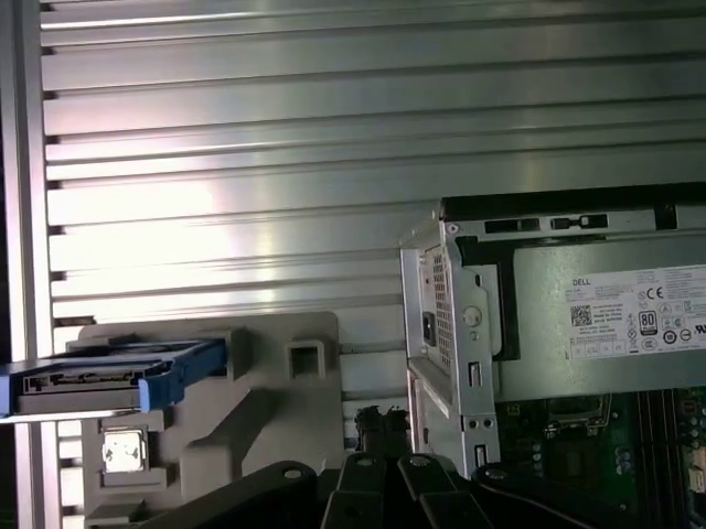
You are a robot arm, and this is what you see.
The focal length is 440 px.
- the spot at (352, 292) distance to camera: 37 cm.
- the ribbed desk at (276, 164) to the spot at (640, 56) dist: 34 cm.
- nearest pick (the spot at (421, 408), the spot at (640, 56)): The spot at (421, 408).
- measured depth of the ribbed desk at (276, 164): 38 cm.
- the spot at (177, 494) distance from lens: 35 cm.
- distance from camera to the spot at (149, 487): 35 cm.
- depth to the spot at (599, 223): 21 cm.
